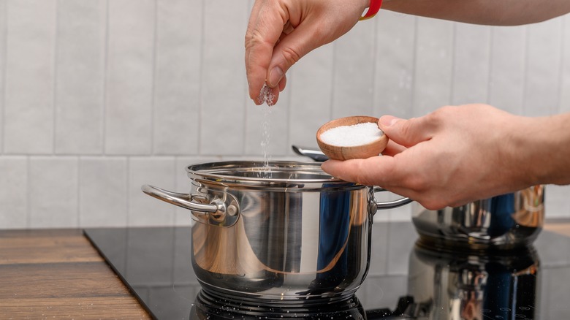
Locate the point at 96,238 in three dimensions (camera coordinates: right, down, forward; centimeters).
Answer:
(-33, 14, 110)

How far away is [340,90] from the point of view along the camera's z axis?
1.48 meters

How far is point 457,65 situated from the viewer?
1.58 metres

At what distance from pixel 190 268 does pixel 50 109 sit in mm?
543

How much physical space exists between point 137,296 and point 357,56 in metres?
0.90

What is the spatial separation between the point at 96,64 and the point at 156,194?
0.67 m

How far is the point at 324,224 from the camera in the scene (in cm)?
69

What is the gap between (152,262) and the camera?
95cm

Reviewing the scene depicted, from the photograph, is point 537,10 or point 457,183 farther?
point 537,10

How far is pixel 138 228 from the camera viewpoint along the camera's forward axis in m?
1.25

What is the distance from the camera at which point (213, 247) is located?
0.71m

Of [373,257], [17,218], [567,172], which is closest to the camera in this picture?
[567,172]

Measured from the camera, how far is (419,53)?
1.54 metres

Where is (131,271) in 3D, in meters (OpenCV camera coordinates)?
(-0.21, 0.15, 0.87)

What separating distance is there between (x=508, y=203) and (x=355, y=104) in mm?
535

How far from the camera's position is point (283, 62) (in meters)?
0.79

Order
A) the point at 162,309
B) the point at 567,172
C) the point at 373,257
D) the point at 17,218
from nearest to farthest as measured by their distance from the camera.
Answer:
the point at 567,172
the point at 162,309
the point at 373,257
the point at 17,218

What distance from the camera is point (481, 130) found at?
0.62m

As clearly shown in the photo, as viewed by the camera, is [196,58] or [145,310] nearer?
[145,310]

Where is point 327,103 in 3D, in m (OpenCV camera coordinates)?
(0.10, -0.13, 1.47)

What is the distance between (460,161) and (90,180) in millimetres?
897

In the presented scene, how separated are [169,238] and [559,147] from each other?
76 centimetres
